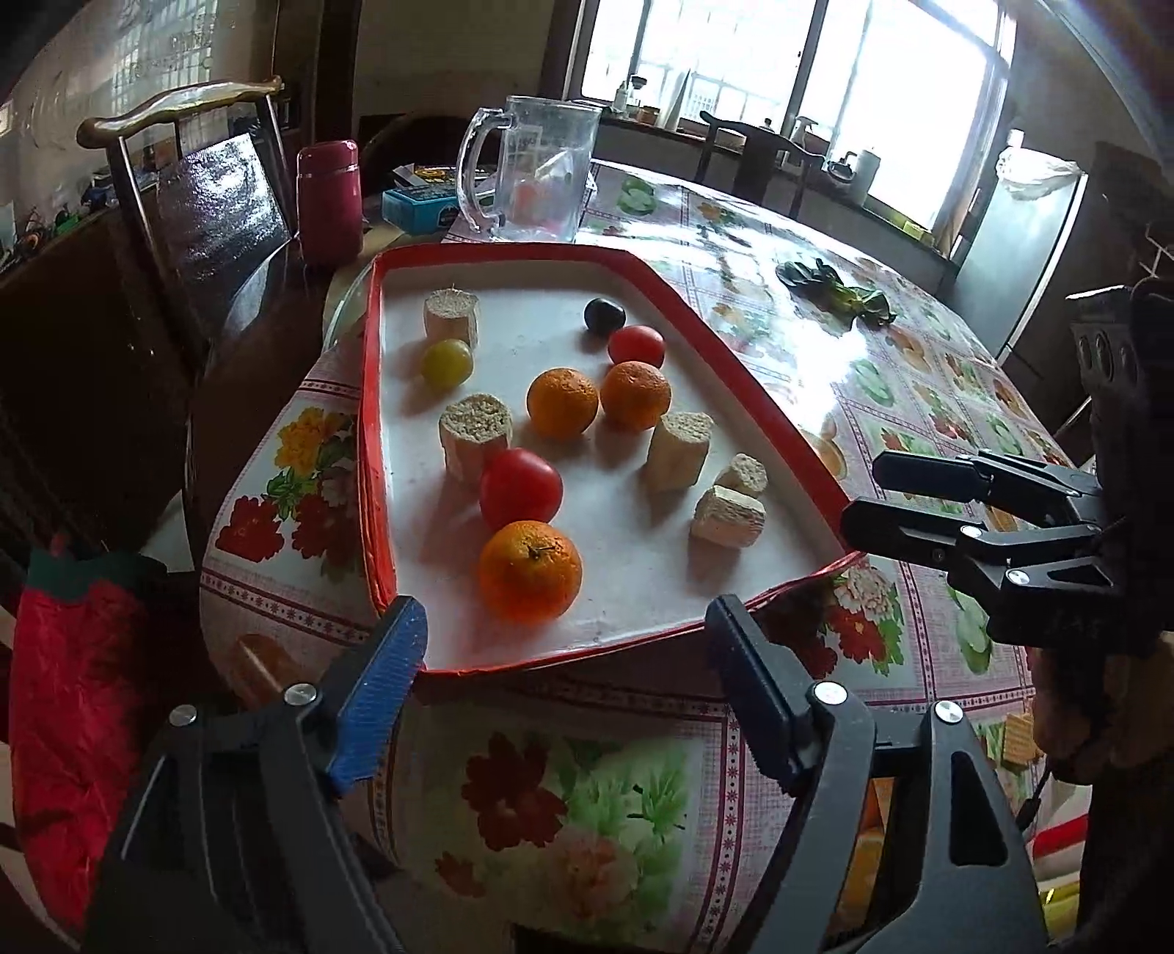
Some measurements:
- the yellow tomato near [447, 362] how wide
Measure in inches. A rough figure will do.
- ~1 in
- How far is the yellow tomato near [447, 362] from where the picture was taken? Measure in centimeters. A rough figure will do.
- ~22 cm
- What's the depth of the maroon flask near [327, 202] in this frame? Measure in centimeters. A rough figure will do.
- ~34 cm
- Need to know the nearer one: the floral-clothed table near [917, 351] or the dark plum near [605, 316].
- the dark plum
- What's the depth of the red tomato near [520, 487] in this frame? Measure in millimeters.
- ~166 mm
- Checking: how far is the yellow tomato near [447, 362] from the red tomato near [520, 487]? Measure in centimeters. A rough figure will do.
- ~10 cm
